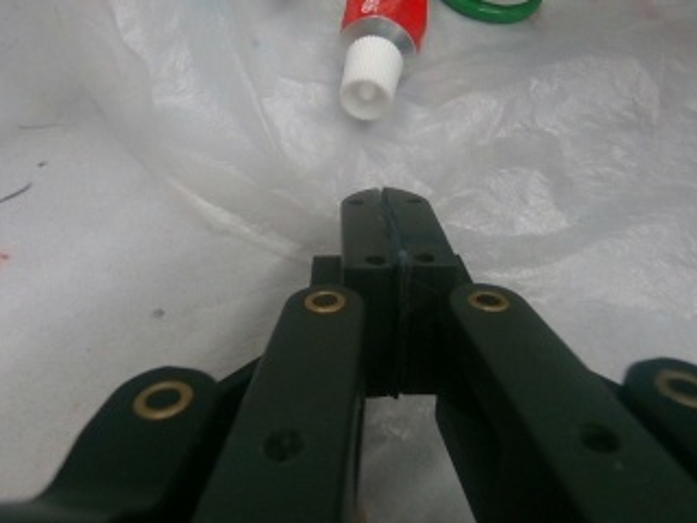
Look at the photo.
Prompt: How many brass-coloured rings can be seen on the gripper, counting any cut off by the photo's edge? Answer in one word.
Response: Four

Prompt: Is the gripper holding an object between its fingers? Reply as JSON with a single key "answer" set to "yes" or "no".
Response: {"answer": "no"}

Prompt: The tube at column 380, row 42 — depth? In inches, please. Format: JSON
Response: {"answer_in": 4.7}

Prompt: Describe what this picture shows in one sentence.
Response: A black gripper with its fingers closed points toward a red tube with a white cap and part of a green ring-shaped object, on a pale surface covered partly by clear plastic sheeting.

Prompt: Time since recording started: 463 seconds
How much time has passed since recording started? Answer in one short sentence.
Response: 463 seconds have passed since recording started.

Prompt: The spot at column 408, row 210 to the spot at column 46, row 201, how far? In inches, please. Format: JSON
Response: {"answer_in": 3.2}

